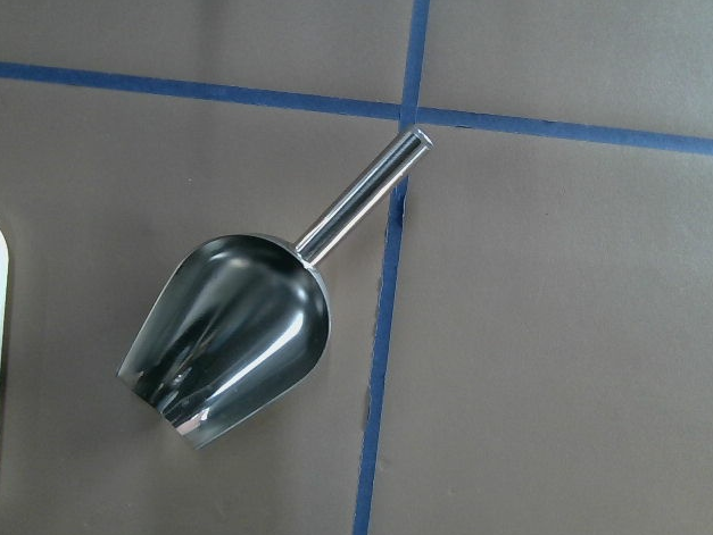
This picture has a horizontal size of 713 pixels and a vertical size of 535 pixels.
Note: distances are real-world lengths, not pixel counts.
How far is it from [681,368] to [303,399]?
0.251 metres

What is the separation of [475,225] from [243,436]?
0.206 meters

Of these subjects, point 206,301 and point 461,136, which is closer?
point 206,301

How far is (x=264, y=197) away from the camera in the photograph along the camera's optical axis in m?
0.337

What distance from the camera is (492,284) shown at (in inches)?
13.45

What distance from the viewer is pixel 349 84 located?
33.2 centimetres

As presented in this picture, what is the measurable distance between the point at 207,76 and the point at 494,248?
0.213 m

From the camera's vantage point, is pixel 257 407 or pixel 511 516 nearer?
pixel 257 407

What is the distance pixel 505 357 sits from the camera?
34.5 centimetres

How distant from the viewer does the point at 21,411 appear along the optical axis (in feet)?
1.137

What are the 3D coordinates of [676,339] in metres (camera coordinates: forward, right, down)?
(0.344, 0.210, 0.047)

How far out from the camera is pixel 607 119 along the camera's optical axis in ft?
1.097

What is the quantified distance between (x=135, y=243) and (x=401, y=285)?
174mm

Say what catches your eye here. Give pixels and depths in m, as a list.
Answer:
- steel scoop (232, 336): 0.312 m

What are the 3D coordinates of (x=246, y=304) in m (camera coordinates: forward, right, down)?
(0.307, -0.064, 0.022)

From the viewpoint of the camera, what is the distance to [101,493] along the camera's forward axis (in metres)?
0.351

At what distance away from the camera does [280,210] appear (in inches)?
13.31
